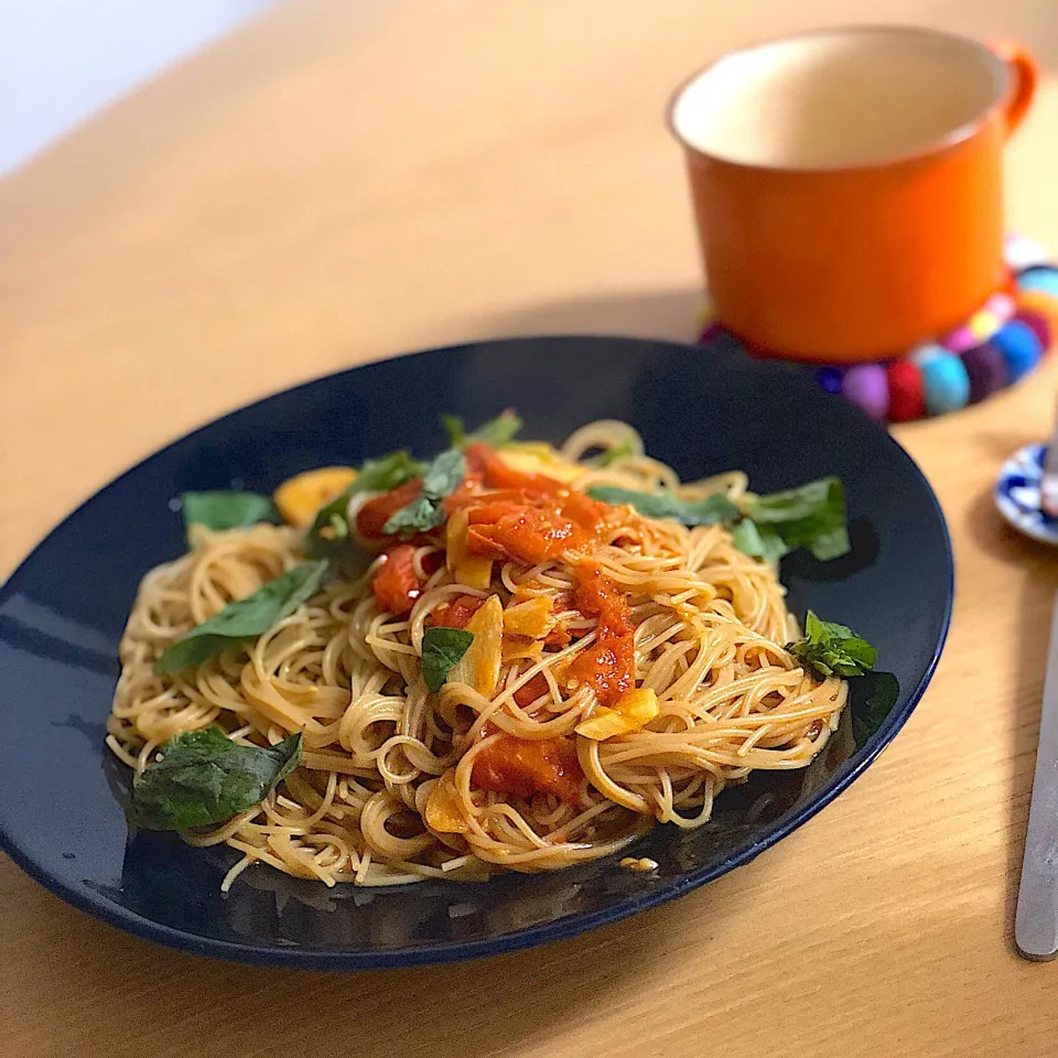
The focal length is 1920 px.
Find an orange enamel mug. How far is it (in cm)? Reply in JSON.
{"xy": [851, 185], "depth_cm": 45.9}
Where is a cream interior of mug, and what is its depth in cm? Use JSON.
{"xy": [838, 96], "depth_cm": 50.8}
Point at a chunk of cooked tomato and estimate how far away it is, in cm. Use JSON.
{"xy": [530, 768], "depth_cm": 39.4}
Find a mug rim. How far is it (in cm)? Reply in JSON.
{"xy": [851, 29], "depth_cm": 50.5}
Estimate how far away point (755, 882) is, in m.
0.385
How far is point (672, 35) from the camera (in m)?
0.725
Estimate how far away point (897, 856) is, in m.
0.384
